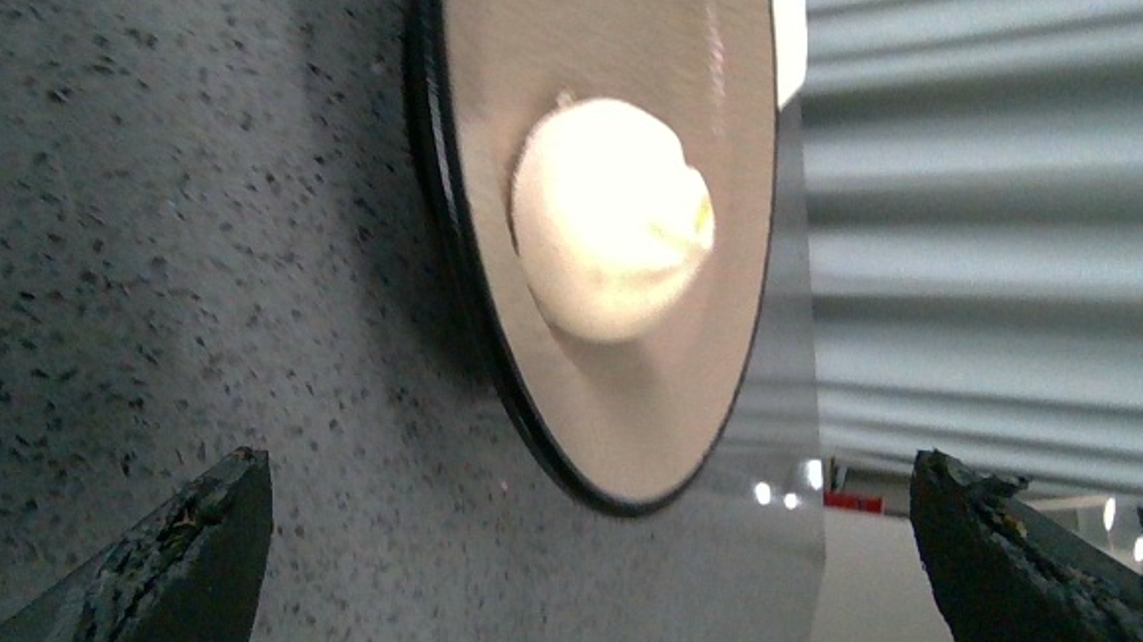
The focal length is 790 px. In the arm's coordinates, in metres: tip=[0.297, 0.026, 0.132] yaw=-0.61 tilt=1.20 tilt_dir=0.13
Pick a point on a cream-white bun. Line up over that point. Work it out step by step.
Cream-white bun: at (610, 204)
Where the gripper would land: (178, 452)
Offset right in the image: about 0.058 m
Offset up in the image: about 0.053 m
Image right, in the arm's axes = (cos(yaw), sin(yaw)) = (cos(-0.61), sin(-0.61)) = (0.820, -0.573)
Image up, in the arm's axes = (-sin(yaw), cos(yaw)) = (0.573, 0.820)
Move = offset right * image right + offset up * image up = 0.058 * (0.820, -0.573) + 0.053 * (0.573, 0.820) = (0.078, 0.010) m
Target = tip + move = (0.297, 0.026) + (0.078, 0.010) = (0.375, 0.036) m
Length of the move = sqrt(0.078^2 + 0.010^2) = 0.079 m
Already lined up (within 0.02 m)? 0.079 >= 0.02, so no
